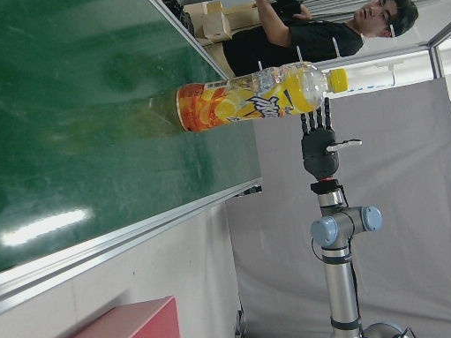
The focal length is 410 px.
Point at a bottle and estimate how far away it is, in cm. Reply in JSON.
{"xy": [292, 88], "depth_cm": 50.5}
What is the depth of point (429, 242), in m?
1.50
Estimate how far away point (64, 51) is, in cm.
27.1
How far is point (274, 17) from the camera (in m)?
1.82
